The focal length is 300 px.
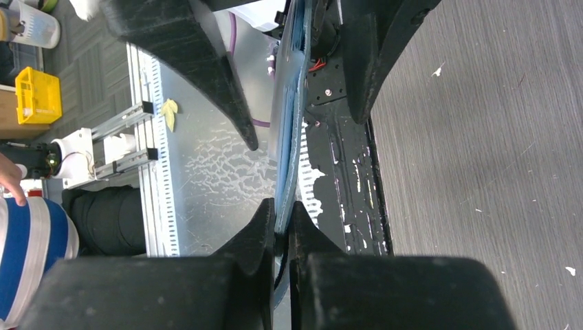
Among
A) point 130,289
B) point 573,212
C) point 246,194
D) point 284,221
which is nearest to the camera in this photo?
point 130,289

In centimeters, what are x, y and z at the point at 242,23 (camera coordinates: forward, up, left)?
(58.2, 28.7, 9.0)

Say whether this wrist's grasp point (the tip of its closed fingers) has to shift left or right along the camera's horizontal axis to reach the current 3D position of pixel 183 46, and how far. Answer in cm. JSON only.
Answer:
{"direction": "left", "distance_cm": 3.0}

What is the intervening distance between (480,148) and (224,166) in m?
0.437

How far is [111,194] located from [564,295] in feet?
3.230

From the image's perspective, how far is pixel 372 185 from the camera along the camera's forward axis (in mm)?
448

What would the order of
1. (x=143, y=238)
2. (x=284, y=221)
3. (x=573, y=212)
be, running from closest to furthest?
(x=284, y=221) → (x=573, y=212) → (x=143, y=238)

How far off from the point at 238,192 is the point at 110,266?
55.5 centimetres

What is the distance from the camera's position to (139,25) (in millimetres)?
78

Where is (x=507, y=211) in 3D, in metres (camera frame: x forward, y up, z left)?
(0.361, -0.052, -0.269)

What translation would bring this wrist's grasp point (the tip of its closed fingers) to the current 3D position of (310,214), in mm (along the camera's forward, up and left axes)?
(351, -59, -41)

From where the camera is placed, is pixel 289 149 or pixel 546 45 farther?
pixel 546 45

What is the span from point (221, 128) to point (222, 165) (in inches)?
2.93

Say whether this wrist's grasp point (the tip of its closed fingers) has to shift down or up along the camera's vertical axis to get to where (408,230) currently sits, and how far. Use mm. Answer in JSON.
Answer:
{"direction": "down", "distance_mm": 70}

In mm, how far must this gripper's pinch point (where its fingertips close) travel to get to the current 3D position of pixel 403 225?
328

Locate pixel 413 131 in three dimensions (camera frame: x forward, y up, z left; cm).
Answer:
(41.8, 5.2, -17.7)

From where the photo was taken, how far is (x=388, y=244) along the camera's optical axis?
440mm

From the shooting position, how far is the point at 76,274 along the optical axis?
0.033 m

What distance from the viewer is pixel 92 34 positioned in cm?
245.2

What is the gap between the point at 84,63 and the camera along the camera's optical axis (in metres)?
2.529

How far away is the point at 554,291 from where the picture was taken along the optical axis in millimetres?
338

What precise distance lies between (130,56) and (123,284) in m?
0.898

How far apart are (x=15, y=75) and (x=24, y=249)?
10.052 ft

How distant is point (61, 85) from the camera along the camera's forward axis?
108.92 inches

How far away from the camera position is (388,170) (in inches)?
17.16

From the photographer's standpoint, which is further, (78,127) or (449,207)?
(78,127)

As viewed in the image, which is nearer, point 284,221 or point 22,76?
point 284,221
